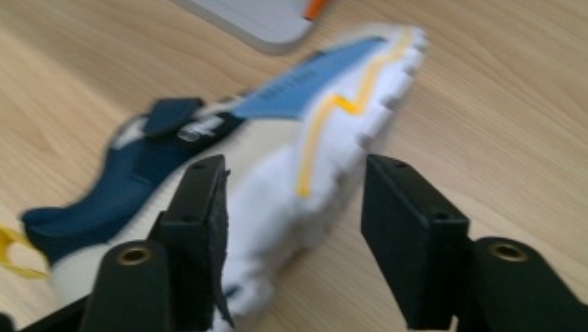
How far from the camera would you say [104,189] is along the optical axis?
0.150 metres

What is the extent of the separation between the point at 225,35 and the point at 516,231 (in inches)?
8.49

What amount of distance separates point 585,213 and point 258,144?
0.207m

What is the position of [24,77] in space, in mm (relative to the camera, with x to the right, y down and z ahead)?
(-175, -58, 240)

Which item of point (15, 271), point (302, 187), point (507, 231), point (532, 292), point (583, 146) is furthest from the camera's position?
point (583, 146)

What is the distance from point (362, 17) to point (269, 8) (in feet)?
0.218

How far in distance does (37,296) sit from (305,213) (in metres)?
0.157

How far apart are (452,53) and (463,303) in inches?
9.38

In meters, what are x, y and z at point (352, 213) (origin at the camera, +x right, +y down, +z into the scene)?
(0.033, 0.027, 0.228)

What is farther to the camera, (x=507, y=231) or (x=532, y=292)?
(x=507, y=231)

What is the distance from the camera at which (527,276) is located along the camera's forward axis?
65mm

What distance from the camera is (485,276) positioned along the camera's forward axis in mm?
66

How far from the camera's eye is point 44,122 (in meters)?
0.230

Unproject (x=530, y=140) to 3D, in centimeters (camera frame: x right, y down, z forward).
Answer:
(14.6, -1.6, 25.6)

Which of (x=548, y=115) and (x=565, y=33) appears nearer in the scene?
(x=548, y=115)

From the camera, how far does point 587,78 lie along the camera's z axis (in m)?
0.277

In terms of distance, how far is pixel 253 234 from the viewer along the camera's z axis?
13.8 centimetres

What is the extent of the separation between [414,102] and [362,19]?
7.2cm

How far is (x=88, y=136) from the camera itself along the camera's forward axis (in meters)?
0.229

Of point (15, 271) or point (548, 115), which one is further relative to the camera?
point (548, 115)

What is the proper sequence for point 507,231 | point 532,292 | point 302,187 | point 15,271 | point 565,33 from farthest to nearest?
point 565,33
point 507,231
point 15,271
point 302,187
point 532,292

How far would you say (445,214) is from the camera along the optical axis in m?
0.074

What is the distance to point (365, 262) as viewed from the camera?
0.219 m
